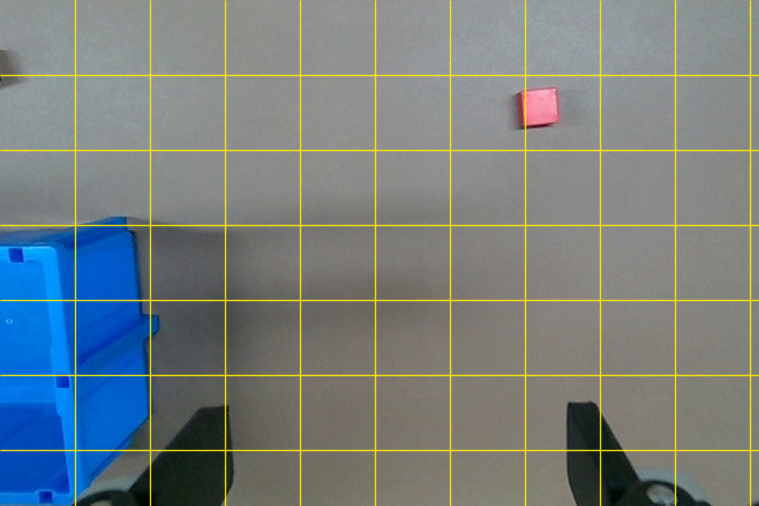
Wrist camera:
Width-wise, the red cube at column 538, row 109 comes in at 4.1 cm.
